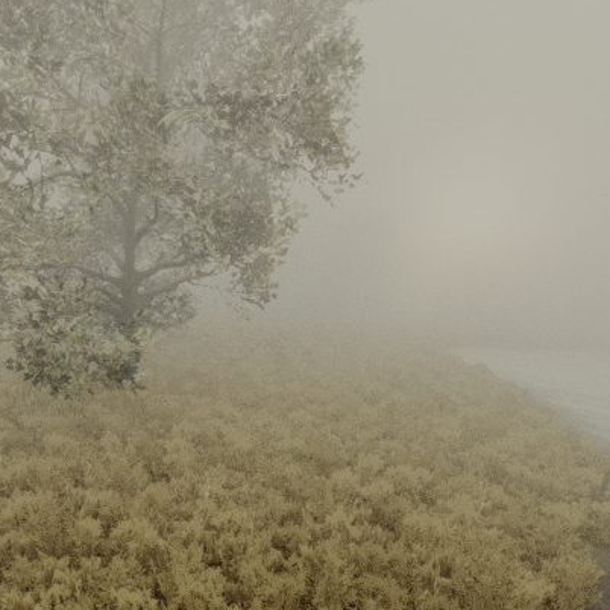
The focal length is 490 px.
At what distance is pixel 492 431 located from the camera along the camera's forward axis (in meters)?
13.8

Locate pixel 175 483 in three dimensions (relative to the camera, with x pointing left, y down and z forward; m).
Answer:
(2.21, 3.06, 7.81)

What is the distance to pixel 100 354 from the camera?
9759 millimetres

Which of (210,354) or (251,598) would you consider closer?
(251,598)

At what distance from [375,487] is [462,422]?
7233 millimetres

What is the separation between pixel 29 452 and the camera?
8686 mm

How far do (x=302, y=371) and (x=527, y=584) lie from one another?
15187 mm

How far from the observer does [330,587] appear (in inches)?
215

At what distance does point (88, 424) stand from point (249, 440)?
399cm

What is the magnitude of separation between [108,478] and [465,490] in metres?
6.53

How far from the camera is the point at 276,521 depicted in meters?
7.12

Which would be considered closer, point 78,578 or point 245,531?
point 78,578

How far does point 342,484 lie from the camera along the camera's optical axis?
831 centimetres

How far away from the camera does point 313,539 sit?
22.6ft

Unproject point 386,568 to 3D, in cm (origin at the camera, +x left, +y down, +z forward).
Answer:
(-104, 340, 588)

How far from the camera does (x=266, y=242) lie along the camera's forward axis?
1275cm

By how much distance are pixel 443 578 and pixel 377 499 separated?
2134 mm

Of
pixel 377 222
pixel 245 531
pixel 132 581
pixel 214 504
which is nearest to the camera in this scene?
pixel 132 581

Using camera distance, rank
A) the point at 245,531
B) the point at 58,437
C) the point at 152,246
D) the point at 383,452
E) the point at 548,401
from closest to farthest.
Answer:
the point at 245,531, the point at 58,437, the point at 383,452, the point at 548,401, the point at 152,246

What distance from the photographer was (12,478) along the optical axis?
736 cm

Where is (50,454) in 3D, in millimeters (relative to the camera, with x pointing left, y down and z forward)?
(4456, 2643, 8012)

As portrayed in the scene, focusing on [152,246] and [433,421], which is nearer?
[433,421]
